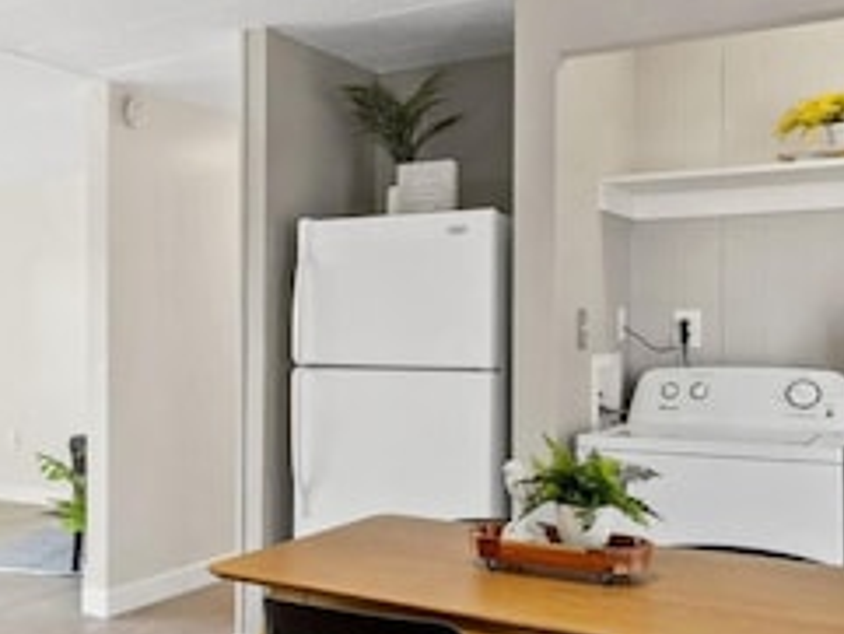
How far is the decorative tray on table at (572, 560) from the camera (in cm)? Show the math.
Opposite edges: (473, 547), (651, 562)
Physical size ≈ 32.2 cm
Size in pixels = √((651 − 473)² + (562 − 547)²) = 179 px
Focal length ≈ 1120 px
Depth = focal length × physical size / size in pixels = 1120 × 32.2 / 179 = 201.5 cm
